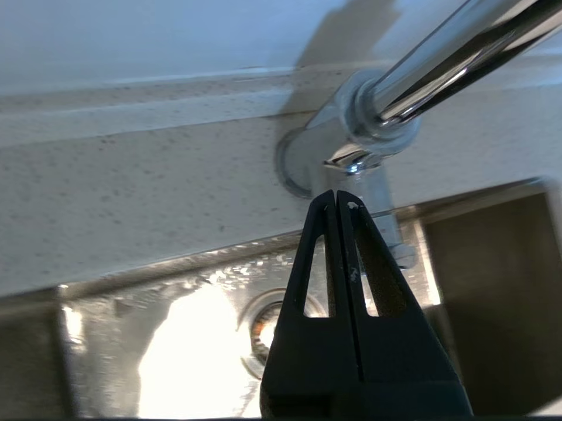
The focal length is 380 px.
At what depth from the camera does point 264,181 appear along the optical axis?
12.23 inches

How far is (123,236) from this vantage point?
28.0 cm

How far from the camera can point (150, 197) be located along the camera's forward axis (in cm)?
29.1

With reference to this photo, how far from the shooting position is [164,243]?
28.3cm

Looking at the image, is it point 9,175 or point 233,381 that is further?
point 233,381

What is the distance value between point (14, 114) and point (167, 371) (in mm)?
346

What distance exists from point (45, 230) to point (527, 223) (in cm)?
42.9

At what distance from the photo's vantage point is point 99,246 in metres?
0.276

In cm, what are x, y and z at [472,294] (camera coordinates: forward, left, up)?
(44.0, -23.0, -10.1)

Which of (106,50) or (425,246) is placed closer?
(106,50)

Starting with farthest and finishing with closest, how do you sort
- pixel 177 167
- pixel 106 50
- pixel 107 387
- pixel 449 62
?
pixel 107 387, pixel 177 167, pixel 106 50, pixel 449 62

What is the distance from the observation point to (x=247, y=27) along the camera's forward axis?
0.765ft

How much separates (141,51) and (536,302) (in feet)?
1.384

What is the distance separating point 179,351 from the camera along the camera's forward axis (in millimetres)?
485

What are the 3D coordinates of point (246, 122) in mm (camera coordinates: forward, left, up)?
(317, 28, 72)

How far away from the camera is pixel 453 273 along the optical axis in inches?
18.12

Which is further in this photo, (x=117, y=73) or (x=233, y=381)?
(x=233, y=381)

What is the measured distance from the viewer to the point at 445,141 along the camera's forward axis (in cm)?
36.1

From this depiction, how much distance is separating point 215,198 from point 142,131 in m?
0.074

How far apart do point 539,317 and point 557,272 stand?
0.168 ft

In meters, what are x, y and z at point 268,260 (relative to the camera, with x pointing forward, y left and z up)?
(0.522, 0.015, -0.069)

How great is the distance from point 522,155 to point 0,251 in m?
0.462

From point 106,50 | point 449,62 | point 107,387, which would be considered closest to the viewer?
point 449,62
